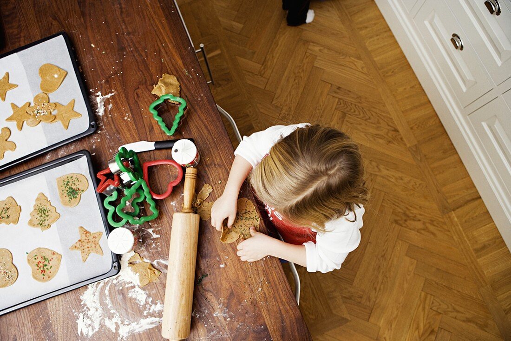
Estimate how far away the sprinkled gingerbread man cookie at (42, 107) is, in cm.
85.4
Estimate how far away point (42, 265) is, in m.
0.769
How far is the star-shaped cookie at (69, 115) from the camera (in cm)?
85.6
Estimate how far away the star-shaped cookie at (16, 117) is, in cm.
85.2
